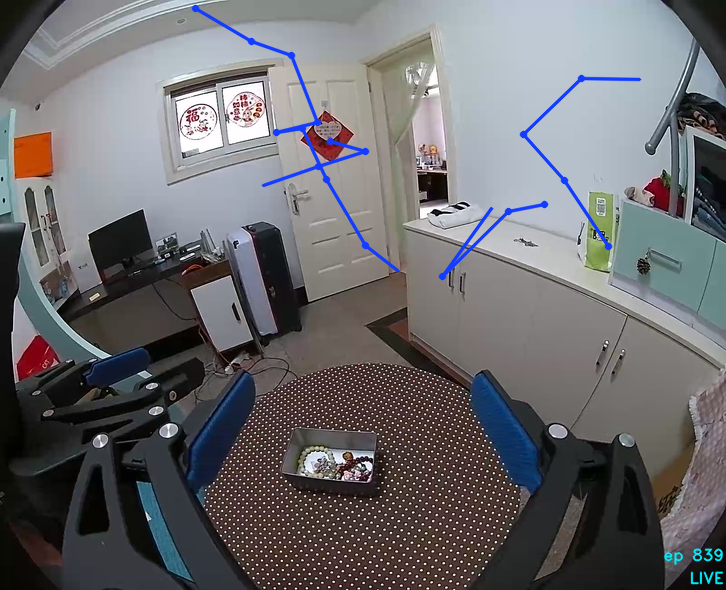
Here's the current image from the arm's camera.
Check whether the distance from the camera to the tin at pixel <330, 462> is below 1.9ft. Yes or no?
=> yes
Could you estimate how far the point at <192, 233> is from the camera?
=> 6ft
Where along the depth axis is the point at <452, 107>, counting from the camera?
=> 4ft
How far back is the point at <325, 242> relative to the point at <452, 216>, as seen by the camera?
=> 3ft
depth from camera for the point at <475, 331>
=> 4ft
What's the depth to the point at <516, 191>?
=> 4ft
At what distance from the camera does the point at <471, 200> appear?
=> 5ft
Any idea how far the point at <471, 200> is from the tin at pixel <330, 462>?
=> 5ft
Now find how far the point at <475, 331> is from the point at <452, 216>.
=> 2ft
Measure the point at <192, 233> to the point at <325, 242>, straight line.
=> 4ft
